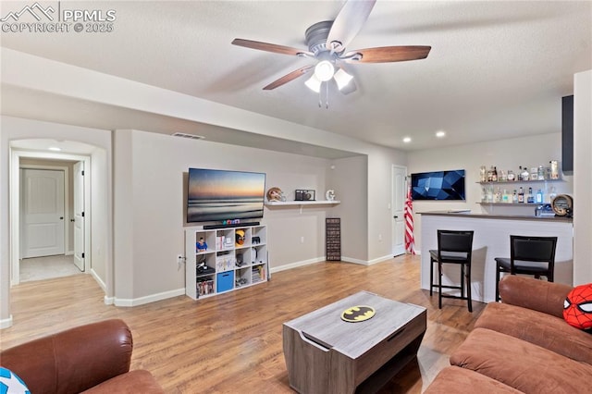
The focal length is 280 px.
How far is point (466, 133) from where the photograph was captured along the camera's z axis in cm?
495

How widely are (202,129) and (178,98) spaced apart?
582mm

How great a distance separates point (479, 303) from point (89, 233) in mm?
6291

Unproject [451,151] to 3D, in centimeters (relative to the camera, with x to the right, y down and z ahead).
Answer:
(340, -100, 612)

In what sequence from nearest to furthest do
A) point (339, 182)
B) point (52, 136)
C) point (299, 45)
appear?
point (299, 45) → point (52, 136) → point (339, 182)

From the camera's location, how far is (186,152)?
4113 mm

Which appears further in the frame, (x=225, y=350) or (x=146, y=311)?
(x=146, y=311)

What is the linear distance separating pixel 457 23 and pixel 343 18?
964mm

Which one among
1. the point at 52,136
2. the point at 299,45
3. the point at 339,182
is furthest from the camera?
the point at 339,182

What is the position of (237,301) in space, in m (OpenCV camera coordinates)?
(-0.79, 1.40, 3.77)

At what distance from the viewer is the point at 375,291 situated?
408 centimetres

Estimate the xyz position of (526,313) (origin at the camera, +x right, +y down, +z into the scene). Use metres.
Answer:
(1.69, 0.85, 2.06)

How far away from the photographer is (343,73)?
2074 millimetres

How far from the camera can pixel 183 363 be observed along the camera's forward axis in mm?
2355

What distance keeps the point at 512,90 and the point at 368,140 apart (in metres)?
2.58

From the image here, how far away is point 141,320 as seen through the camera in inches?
125

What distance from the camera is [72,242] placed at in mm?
6801

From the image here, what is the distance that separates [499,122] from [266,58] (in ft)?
12.7

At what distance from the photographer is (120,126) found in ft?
11.2

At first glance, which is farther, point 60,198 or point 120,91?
point 60,198

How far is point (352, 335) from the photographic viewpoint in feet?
6.33

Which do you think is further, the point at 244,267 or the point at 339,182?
the point at 339,182

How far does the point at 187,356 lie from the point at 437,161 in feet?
20.0
